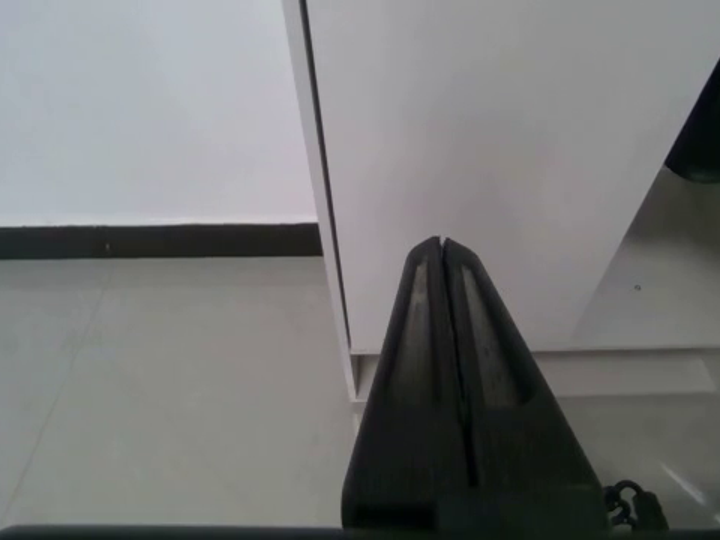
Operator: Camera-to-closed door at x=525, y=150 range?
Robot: about 27 cm
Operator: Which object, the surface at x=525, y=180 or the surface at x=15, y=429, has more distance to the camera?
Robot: the surface at x=15, y=429
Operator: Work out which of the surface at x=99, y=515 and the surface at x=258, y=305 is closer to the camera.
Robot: the surface at x=99, y=515
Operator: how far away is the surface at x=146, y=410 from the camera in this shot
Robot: about 55 cm
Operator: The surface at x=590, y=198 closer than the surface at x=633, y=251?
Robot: yes
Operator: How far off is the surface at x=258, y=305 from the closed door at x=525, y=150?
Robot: about 42 cm
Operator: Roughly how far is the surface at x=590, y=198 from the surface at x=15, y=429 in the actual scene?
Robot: about 60 cm
